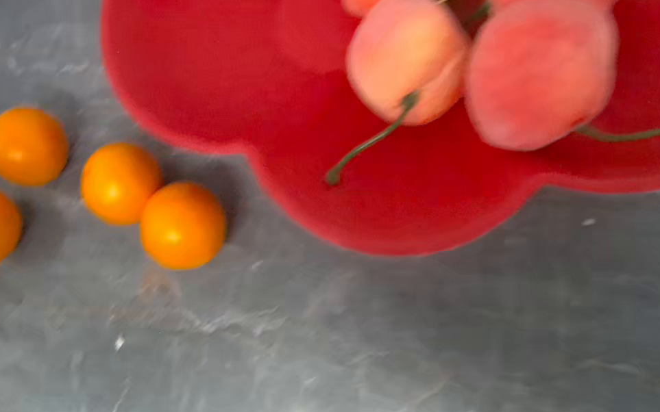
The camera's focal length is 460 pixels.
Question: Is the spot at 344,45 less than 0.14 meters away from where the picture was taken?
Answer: No.

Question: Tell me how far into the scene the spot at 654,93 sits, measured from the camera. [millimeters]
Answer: 148 millimeters.

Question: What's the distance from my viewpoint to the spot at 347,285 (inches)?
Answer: 7.3 inches.

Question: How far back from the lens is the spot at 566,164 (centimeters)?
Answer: 13.6 centimeters.

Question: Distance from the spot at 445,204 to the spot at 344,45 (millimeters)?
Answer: 89 millimeters.

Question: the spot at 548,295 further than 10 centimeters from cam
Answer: Yes.

